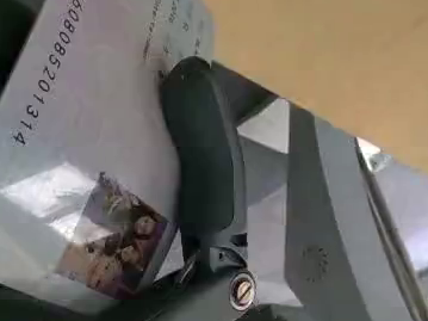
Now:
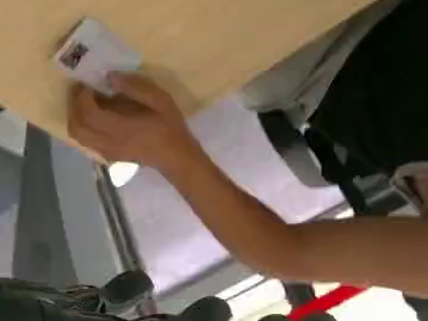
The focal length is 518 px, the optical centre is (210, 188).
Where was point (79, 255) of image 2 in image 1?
[357, 263]
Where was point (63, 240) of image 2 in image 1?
[340, 246]
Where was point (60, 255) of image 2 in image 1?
[337, 262]
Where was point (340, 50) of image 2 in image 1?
out of view
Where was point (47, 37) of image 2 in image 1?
out of view
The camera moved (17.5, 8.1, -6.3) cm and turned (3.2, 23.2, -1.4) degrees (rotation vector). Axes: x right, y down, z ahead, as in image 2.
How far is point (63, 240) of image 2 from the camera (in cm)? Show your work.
Same point in image 1: (340, 246)
Lens distortion: small
Corrected for the turn = (340, 246) rotated by (-3.2, -23.2, 1.4) degrees = (125, 275)
Shift in x = 125 − 63 = 62 px
Pixels from centre = 125 − 210 = -85 px
Depth = (focal length × move right − pixels from centre × move ahead) ÷ shift = (518 × 17.5 − (-85) × (-6.3)) ÷ 62 = (9065 − 535.5) ÷ 62 = 8529.5 ÷ 62 = 137.6 cm
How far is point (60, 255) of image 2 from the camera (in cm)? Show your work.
Same point in image 1: (337, 262)
Lens distortion: small
Corrected for the turn = (337, 262) rotated by (-3.2, -23.2, 1.4) degrees = (122, 291)
Shift in x = 122 − 60 = 62 px
Pixels from centre = 122 − 210 = -88 px
Depth = (focal length × move right − pixels from centre × move ahead) ÷ shift = (518 × 17.5 − (-88) × (-6.3)) ÷ 62 = (9065 − 554.4) ÷ 62 = 8510.6 ÷ 62 = 137.3 cm
